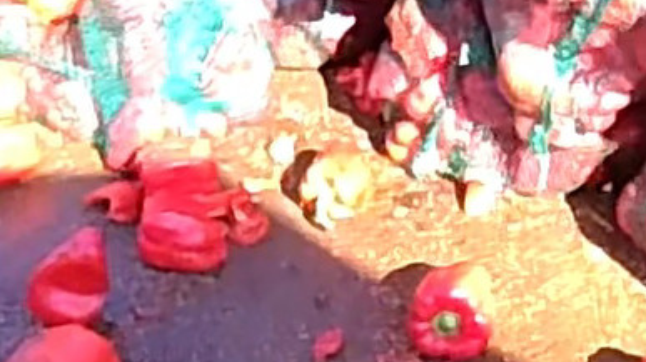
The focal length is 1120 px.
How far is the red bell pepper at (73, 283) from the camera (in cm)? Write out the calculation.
Edges: (86, 227), (86, 326)
True size ≈ 11.1 cm
Apparent size = 326 − 227 = 99 px
Distance from the camera = focal length × true size ÷ apparent size = 1120 × 11.1 ÷ 99 = 125.6 cm
